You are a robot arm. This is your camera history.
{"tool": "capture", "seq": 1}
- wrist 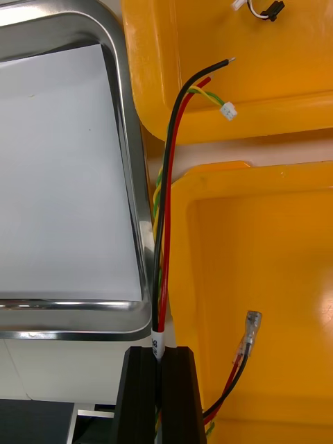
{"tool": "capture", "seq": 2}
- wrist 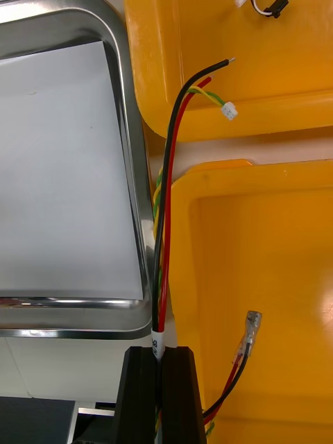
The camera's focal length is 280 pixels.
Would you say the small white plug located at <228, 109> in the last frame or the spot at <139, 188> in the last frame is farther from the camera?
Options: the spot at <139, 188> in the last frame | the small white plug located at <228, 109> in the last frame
the spot at <139, 188> in the last frame

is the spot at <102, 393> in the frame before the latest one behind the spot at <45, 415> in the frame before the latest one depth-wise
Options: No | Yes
No

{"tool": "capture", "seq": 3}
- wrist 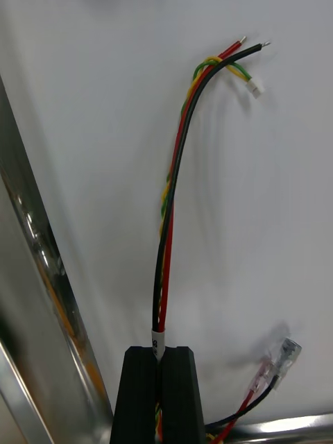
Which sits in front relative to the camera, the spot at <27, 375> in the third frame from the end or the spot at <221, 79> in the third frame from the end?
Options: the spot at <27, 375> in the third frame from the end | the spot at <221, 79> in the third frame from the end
the spot at <221, 79> in the third frame from the end

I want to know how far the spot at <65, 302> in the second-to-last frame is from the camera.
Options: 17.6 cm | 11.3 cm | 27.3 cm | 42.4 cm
27.3 cm

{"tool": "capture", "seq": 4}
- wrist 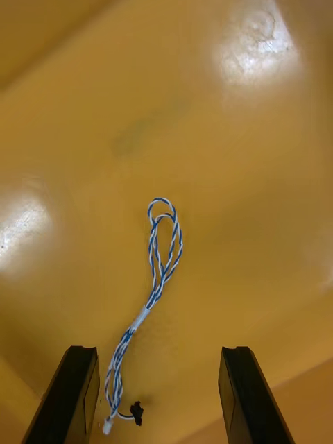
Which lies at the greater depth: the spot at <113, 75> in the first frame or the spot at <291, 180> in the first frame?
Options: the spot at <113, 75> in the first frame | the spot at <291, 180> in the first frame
the spot at <113, 75> in the first frame

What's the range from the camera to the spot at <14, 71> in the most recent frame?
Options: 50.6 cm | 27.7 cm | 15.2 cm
15.2 cm

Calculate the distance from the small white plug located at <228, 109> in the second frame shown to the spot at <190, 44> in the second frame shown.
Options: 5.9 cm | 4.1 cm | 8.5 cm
8.5 cm

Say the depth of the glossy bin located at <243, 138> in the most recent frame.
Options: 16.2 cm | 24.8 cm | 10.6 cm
16.2 cm

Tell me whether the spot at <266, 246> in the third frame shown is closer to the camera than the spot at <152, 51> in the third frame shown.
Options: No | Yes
No

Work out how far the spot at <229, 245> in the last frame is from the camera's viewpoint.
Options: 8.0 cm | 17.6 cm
17.6 cm

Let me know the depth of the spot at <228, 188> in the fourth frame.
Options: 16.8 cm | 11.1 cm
16.8 cm

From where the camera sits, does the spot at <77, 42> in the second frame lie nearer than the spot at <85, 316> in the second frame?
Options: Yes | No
Yes

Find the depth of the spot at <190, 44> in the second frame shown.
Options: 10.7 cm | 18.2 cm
18.2 cm

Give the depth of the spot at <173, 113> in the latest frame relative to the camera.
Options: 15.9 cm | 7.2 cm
15.9 cm

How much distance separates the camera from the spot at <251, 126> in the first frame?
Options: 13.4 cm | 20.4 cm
13.4 cm

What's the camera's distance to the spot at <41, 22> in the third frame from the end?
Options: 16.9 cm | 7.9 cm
16.9 cm

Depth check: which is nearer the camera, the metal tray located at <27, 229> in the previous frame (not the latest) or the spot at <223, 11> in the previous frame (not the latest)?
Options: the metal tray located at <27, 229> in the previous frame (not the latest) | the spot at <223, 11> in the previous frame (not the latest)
the spot at <223, 11> in the previous frame (not the latest)

